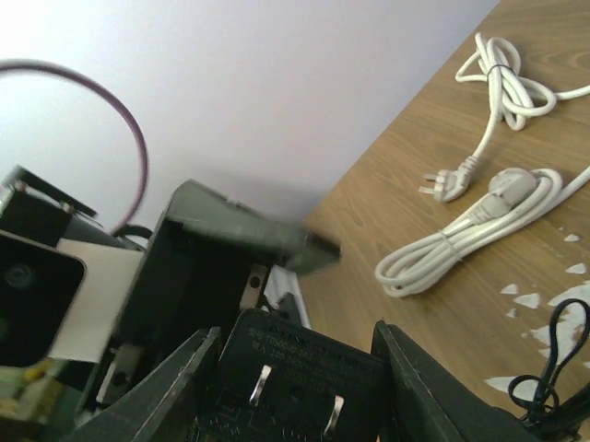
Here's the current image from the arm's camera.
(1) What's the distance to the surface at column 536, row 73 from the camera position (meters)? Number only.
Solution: 0.39
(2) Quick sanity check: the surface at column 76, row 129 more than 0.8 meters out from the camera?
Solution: no
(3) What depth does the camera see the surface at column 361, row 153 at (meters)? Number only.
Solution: 0.67
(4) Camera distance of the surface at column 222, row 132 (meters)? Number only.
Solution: 0.62
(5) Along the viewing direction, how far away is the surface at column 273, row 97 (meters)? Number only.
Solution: 0.60
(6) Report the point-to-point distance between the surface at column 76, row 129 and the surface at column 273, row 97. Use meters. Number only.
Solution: 0.33
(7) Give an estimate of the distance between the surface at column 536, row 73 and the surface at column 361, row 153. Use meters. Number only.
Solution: 0.31
